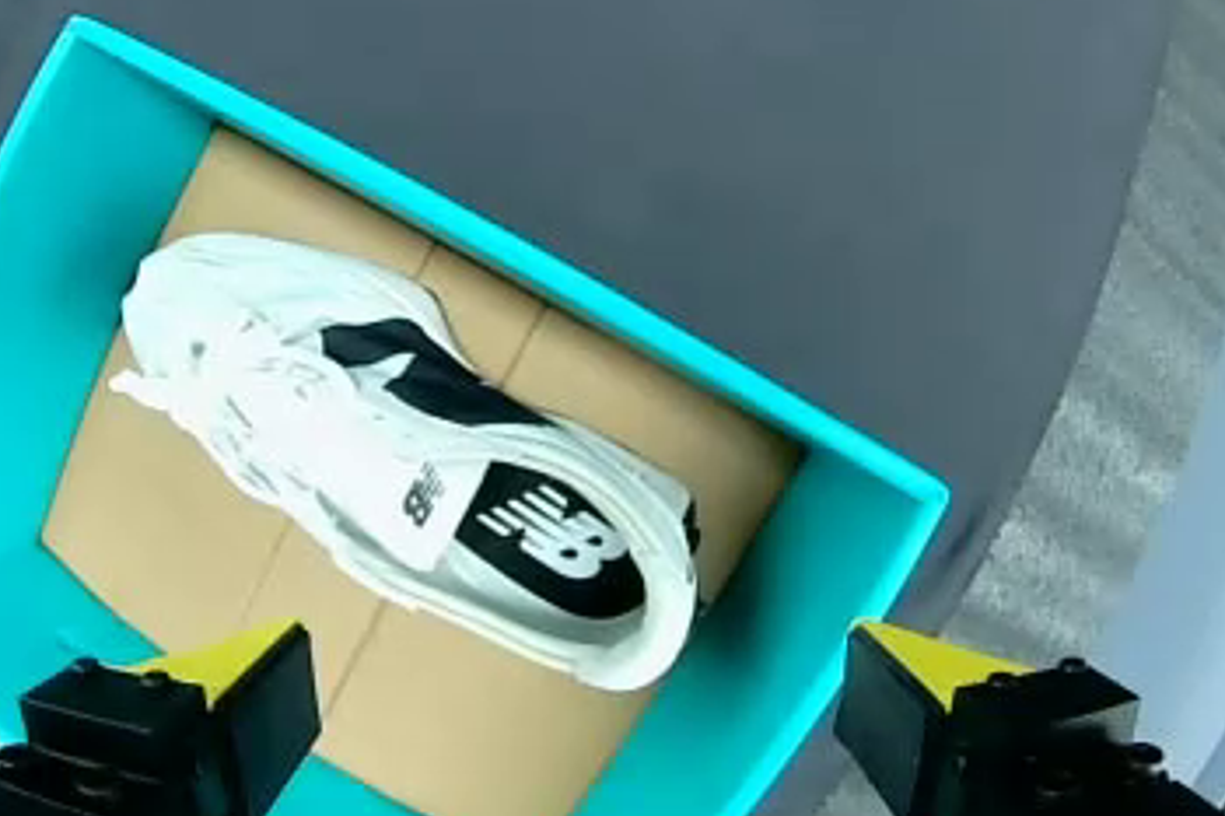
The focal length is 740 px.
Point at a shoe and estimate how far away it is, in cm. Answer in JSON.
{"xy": [313, 369], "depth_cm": 26.2}
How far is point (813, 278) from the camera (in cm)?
36.0
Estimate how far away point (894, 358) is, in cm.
35.9
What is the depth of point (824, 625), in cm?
24.0
